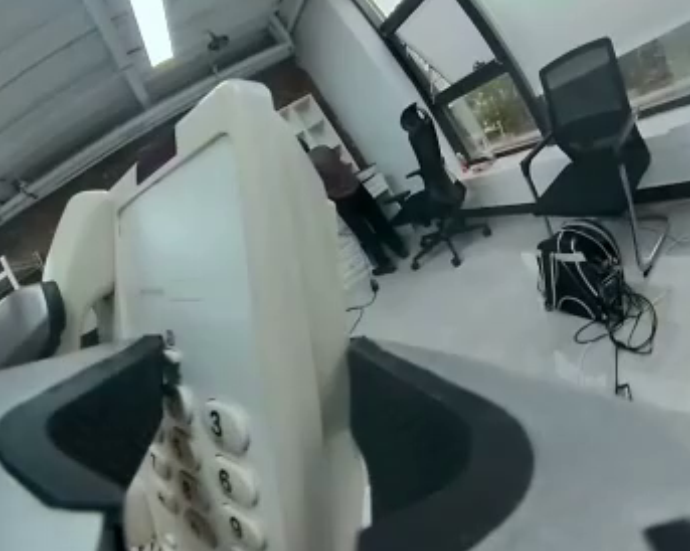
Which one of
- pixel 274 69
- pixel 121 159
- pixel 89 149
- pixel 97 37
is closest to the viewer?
pixel 97 37

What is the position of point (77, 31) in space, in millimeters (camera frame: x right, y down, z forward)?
(-1721, -1602, 1078)

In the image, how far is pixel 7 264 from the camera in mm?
1752

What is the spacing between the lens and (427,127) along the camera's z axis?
6.900 feet

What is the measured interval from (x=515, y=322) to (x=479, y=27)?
1935mm

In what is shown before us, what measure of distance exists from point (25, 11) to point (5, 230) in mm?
2841

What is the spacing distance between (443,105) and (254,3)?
2105mm

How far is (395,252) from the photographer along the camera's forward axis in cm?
292.1

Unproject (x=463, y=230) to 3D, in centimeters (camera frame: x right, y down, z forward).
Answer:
(101.4, -35.0, 265.6)

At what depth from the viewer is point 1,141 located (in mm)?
1392

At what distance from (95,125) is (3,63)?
1.57 metres

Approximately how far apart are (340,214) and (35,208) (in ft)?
11.33

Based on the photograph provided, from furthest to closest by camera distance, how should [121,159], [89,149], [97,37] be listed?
[121,159] > [89,149] > [97,37]

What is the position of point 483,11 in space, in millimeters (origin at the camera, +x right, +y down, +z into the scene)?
(1123, -1720, 1674)

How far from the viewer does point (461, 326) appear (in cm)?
184.8

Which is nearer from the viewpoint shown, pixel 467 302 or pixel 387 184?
pixel 467 302

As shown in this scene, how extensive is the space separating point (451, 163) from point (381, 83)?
3.261ft

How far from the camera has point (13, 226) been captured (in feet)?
7.11

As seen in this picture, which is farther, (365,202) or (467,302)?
(365,202)

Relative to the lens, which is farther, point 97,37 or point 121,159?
point 121,159

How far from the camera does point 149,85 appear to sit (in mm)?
2311

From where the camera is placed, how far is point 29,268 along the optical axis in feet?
7.32

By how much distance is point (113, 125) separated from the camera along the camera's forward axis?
2508 mm
